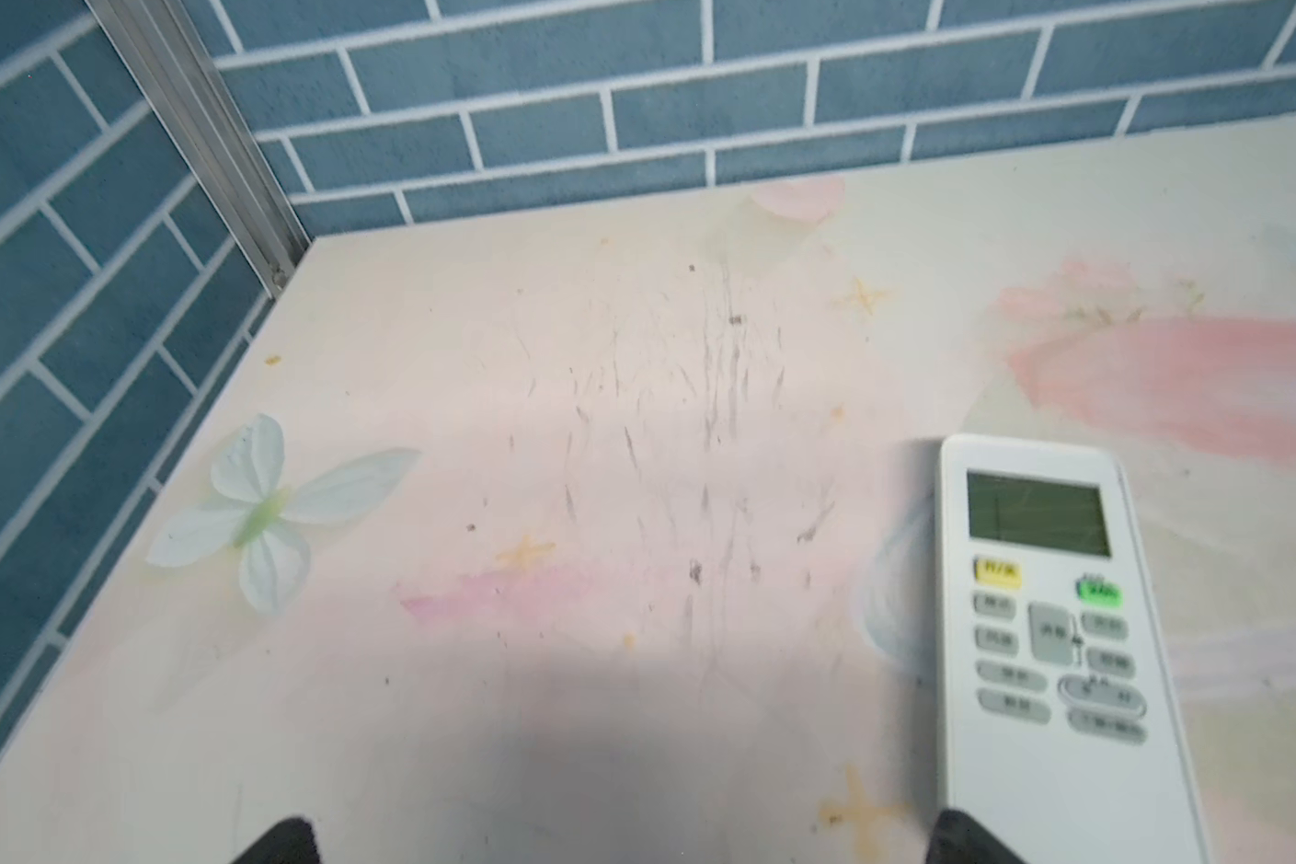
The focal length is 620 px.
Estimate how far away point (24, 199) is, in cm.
30.1
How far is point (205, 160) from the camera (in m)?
0.40
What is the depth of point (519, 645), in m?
0.22
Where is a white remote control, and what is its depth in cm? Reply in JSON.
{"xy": [1065, 763], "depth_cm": 15.6}
